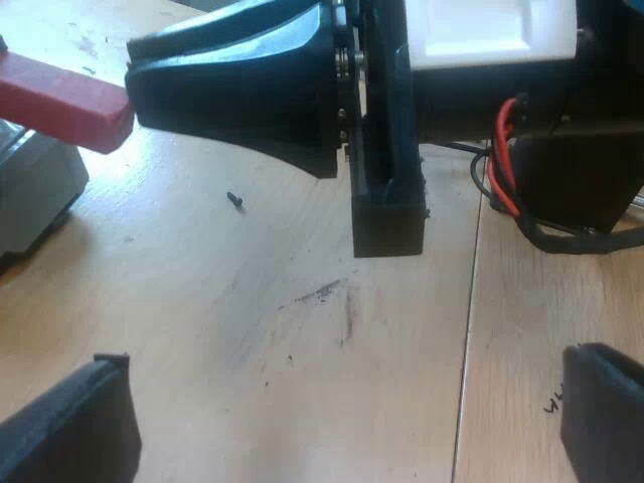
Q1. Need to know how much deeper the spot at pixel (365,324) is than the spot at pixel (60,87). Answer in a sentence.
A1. The front-to-back separation from the spot at pixel (60,87) back to the spot at pixel (365,324) is 15.7 cm.

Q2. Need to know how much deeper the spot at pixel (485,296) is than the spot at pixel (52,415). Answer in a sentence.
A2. The front-to-back separation from the spot at pixel (52,415) back to the spot at pixel (485,296) is 31.0 cm.

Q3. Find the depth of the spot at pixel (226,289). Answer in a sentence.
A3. The range from the camera to the spot at pixel (226,289) is 35.7 cm.

